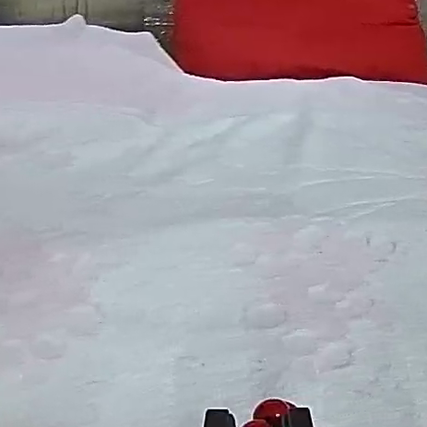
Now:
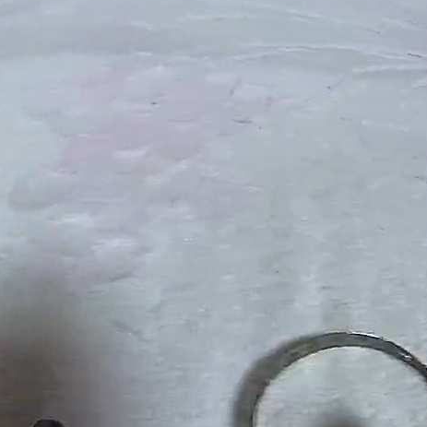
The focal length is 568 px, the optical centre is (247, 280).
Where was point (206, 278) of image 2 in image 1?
[395, 359]
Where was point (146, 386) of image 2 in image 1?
[385, 423]
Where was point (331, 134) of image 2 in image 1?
out of view
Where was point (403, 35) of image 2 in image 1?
out of view
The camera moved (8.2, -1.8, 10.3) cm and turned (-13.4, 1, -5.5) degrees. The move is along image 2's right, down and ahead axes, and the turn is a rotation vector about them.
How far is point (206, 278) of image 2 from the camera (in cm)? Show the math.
In image 1: (395, 359)
Lens distortion: too large to triangulate
Depth by eye ≈ 17.8 cm
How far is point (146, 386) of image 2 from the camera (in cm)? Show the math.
In image 1: (385, 423)
Lens distortion: too large to triangulate
Depth by eye ≈ 15.2 cm
